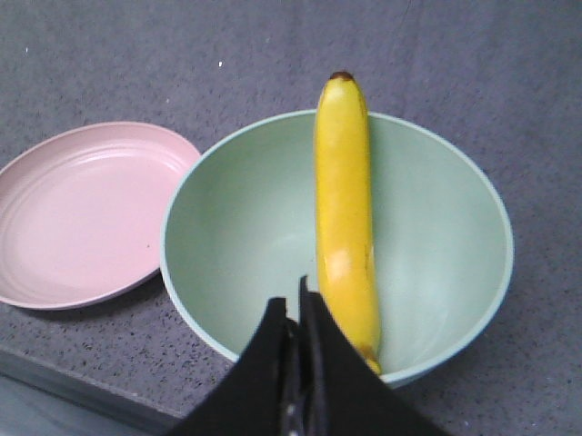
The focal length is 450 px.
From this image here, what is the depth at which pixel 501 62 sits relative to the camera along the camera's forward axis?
0.52 metres

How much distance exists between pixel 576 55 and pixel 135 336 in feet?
1.82

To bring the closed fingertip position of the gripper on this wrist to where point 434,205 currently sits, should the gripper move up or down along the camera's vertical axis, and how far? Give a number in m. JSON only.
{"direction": "up", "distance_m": 0.033}

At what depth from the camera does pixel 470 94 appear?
0.48m

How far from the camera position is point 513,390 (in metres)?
0.29

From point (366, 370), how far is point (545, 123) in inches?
18.00

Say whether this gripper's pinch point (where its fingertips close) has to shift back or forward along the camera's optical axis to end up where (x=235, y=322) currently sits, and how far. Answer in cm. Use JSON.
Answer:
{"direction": "forward", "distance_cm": 16.8}

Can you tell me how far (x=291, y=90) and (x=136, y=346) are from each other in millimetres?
318

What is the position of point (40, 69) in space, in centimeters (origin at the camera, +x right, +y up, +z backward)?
(-30.5, 17.0, -55.6)

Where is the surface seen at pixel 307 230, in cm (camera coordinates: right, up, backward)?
(1.6, -1.8, -35.3)

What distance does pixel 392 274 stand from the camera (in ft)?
1.08

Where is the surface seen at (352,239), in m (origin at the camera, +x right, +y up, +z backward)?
(0.042, -0.021, -0.294)

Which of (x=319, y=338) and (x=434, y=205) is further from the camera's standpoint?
(x=434, y=205)

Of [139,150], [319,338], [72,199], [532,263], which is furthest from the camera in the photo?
[139,150]

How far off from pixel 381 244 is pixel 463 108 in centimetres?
21.6

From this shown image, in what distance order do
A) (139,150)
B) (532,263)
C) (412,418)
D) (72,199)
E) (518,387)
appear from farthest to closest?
(139,150) → (72,199) → (532,263) → (518,387) → (412,418)

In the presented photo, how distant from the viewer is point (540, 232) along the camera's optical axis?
364 mm

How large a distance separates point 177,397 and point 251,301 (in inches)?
3.02

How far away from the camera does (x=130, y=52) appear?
22.52 inches

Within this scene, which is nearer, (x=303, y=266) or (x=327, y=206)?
(x=327, y=206)

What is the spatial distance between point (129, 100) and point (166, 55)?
0.304 feet

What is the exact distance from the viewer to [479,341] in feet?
1.01

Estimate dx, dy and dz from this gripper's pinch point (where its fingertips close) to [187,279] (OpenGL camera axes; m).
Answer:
(-0.061, -0.010, -0.143)

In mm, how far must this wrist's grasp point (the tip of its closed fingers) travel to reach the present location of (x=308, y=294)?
9

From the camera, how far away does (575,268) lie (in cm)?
34.1

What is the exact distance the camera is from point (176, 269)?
9.98 inches
